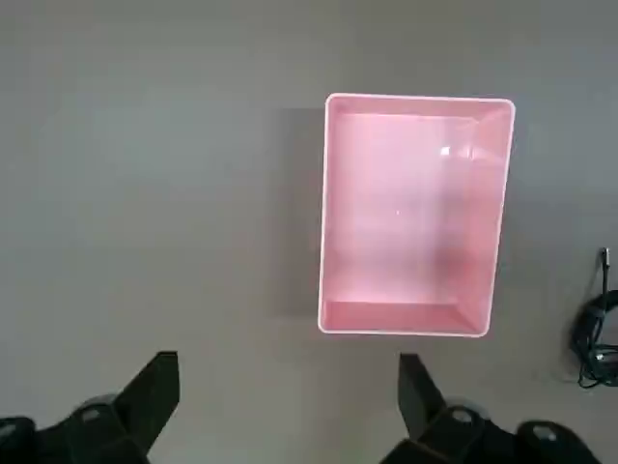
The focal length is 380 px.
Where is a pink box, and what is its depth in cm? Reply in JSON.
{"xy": [414, 213], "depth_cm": 59.2}
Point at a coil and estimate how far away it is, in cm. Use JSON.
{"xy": [595, 333], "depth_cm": 61.6}
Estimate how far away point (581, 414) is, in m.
0.65
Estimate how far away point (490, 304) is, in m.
0.53
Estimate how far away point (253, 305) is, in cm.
62.0
